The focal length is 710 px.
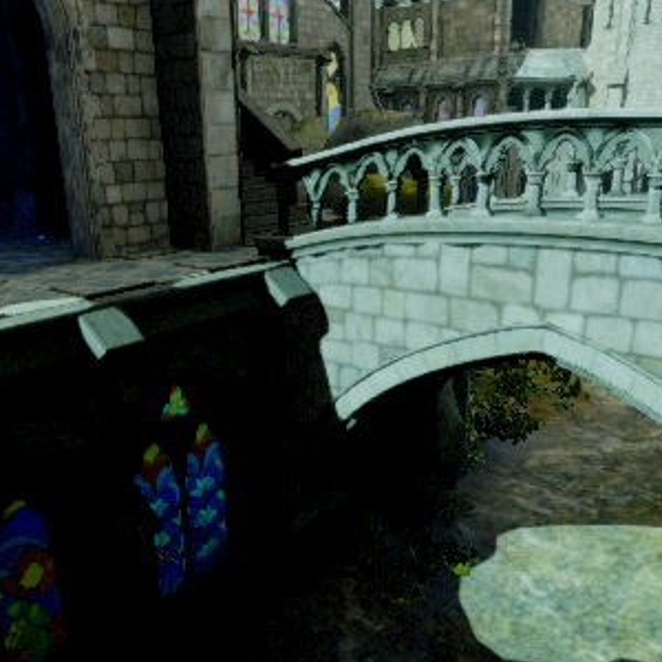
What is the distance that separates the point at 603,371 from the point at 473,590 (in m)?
6.03

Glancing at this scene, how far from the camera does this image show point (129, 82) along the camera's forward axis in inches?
456

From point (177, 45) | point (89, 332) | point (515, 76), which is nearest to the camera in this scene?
point (89, 332)

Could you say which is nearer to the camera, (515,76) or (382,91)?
(515,76)

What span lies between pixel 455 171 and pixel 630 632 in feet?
27.2

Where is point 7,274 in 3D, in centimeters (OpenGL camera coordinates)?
(-487, 82, -1034)

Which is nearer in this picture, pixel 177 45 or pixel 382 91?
pixel 177 45

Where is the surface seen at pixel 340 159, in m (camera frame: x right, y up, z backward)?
(0.10, 2.43, -10.47)

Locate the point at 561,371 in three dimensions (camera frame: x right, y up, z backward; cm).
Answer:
(757, -146, -2409)

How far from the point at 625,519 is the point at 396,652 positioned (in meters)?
6.28

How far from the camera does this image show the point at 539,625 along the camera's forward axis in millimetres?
11907

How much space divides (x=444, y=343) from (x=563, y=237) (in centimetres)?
211

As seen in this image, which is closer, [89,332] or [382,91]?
[89,332]

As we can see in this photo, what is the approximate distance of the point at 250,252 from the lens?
11885mm

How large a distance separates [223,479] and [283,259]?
3.76 m

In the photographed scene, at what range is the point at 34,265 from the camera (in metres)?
10.9

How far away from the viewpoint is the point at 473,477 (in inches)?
673

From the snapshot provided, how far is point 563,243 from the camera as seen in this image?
850 cm

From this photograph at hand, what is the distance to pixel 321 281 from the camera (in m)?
10.9

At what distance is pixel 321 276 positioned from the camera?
35.8 feet

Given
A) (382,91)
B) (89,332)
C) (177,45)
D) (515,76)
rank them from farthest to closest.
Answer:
(382,91) > (515,76) > (177,45) > (89,332)

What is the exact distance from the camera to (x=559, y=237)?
8511 millimetres

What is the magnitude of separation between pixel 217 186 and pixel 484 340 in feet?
17.5
